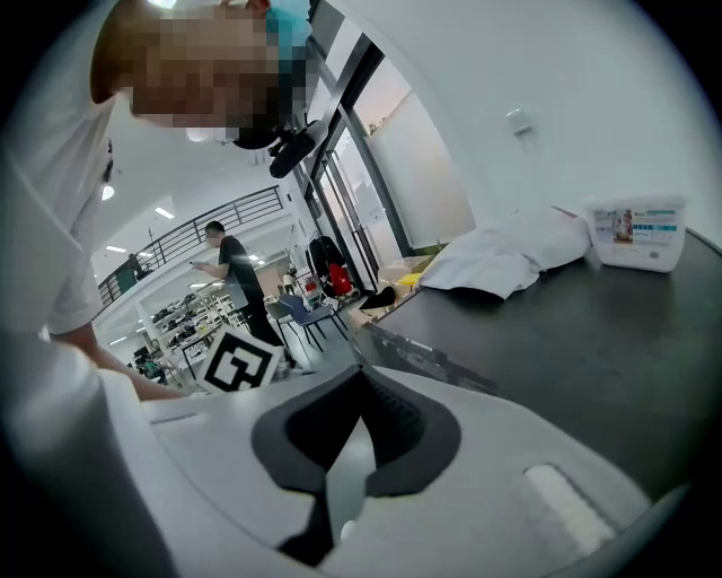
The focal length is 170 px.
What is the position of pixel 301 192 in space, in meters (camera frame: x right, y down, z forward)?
(-1.336, -2.085, 3.438)

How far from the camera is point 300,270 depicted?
3.749 metres

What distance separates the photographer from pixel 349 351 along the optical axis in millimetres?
1725

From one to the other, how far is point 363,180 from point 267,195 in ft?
12.346

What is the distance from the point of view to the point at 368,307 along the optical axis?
138.2 centimetres

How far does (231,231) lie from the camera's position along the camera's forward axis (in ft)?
12.042

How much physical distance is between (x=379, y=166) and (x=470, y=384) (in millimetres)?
1850

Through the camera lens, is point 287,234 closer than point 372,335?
No

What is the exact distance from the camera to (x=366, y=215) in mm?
2032

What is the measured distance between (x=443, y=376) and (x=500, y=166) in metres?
0.877

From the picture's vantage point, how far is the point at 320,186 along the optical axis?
2.731m

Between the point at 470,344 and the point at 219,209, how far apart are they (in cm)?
556.1

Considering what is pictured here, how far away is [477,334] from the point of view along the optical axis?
16.7 centimetres

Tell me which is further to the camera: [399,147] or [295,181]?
[295,181]

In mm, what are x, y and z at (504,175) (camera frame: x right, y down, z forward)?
(612, -471, 526)

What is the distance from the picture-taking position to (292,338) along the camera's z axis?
265.9 cm

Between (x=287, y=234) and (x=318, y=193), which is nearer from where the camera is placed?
(x=318, y=193)

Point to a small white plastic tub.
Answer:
(639, 235)

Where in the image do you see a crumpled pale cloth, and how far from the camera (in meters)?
(509, 259), 0.189 meters
